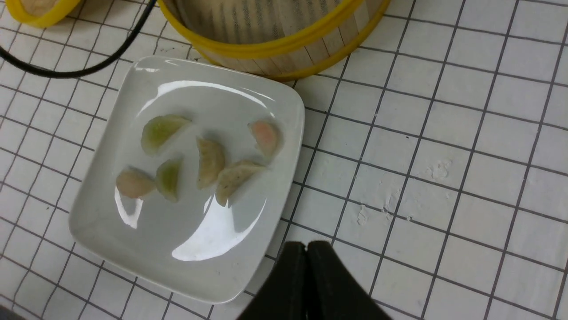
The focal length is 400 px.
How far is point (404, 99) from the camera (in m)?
0.40
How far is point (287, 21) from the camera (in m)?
0.42
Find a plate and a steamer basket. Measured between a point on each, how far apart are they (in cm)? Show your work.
Plate: at (190, 243), depth ~ 42.5 cm
Steamer basket: at (285, 59), depth ~ 39.3 cm
Gap in the image plane ~ 21.1 cm
Depth gap = 42.5 - 39.3 = 3.2 cm
Total distance = sqrt(gap in the image plane**2 + depth gap**2) = sqrt(21.1**2 + 3.2**2) = 21.3 cm
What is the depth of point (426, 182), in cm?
37.5
